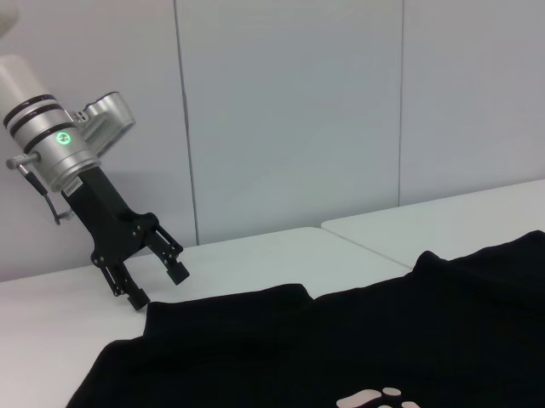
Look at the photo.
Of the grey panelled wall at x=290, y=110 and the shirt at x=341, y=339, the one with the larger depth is the grey panelled wall.
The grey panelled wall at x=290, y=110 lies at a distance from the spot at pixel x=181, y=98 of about 18.0 cm.
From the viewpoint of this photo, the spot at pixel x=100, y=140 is 57.0 cm away.
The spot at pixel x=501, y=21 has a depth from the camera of 96.8 cm.
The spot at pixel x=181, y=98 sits 76.2 cm from the camera.
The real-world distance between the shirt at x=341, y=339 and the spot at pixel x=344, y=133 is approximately 48.6 cm.
